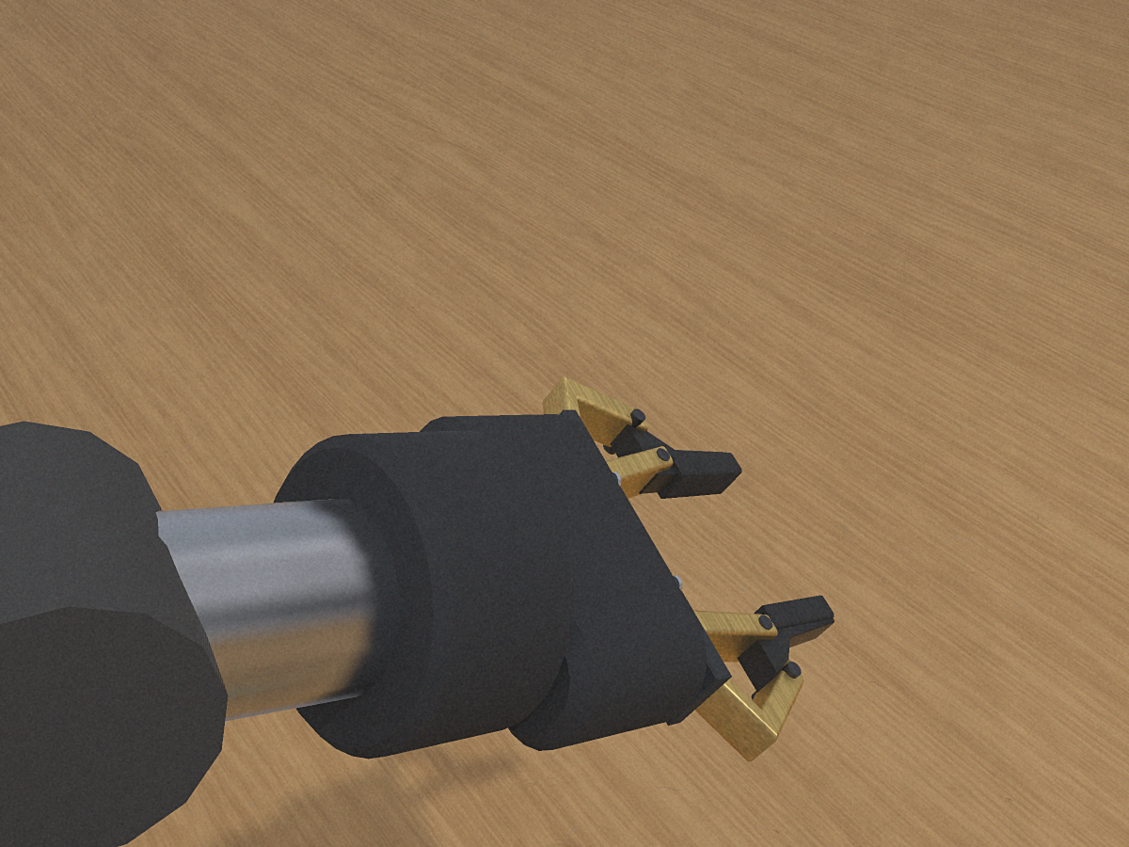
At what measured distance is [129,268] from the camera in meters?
1.332

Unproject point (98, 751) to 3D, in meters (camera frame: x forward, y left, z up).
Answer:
(0.255, 0.083, -0.059)

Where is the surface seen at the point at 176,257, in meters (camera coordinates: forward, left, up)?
(1.353, 0.367, 0.157)

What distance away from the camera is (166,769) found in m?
0.264

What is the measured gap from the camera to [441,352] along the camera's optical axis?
1.199m

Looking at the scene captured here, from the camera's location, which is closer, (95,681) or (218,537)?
(95,681)

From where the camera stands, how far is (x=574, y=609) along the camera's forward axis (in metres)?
0.336

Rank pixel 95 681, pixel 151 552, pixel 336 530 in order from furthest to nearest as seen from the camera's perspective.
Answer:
1. pixel 336 530
2. pixel 151 552
3. pixel 95 681

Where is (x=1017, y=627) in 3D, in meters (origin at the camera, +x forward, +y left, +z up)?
(0.902, -0.286, -0.128)

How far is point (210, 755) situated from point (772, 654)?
174 millimetres

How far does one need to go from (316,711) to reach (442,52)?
1.648m

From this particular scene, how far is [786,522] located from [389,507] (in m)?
0.714

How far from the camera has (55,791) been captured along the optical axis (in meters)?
0.256

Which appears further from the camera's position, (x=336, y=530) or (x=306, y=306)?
(x=306, y=306)

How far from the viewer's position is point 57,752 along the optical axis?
0.252 meters

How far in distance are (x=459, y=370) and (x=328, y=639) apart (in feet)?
2.896

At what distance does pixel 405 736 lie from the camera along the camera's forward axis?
31.1 cm

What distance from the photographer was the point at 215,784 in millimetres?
788

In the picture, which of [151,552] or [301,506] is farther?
[301,506]

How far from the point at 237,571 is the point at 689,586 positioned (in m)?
0.673

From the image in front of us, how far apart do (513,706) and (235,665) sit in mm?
71

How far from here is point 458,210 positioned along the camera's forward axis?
1447 mm

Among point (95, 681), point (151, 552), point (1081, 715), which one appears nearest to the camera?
point (95, 681)
